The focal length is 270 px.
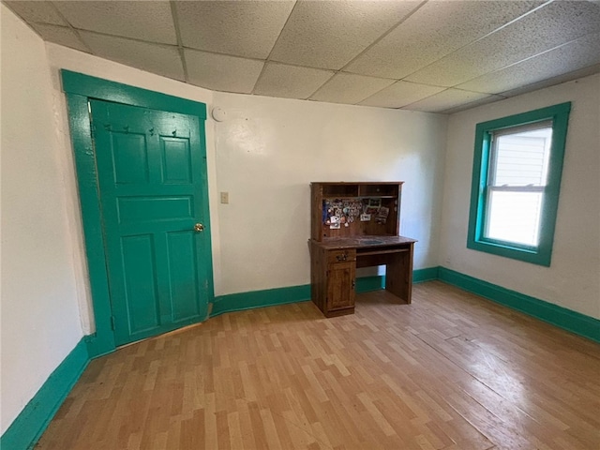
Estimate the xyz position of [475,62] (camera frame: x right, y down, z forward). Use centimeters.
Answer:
(133, -123, 201)

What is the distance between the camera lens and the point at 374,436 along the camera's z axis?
56.8 inches

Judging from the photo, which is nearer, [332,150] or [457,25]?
[457,25]

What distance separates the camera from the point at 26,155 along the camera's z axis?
4.97ft

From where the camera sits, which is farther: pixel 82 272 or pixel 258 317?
pixel 258 317

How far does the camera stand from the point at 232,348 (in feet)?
7.40

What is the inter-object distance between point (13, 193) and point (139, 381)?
4.57 ft

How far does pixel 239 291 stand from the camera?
2.94 meters

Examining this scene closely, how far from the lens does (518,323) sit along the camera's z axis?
2623 mm

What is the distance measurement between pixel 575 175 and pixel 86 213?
4.15 m

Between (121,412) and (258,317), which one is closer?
(121,412)

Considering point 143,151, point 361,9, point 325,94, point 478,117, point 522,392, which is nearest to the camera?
point 361,9

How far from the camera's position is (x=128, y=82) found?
6.73 feet

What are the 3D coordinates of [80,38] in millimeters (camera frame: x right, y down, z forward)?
(-1392, -1178, 1681)

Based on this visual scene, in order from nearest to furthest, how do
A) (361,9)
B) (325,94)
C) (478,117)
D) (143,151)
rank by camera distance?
(361,9) → (143,151) → (325,94) → (478,117)

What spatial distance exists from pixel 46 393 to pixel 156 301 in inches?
34.9

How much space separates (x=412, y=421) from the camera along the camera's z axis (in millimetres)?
1533

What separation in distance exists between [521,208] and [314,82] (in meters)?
2.62

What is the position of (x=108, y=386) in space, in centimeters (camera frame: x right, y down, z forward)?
(-130, 110, 180)

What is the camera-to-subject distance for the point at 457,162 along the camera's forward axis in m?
3.54

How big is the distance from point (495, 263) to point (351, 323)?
194cm

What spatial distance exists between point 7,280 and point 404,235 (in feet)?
12.0

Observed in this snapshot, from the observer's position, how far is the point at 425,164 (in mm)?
3602
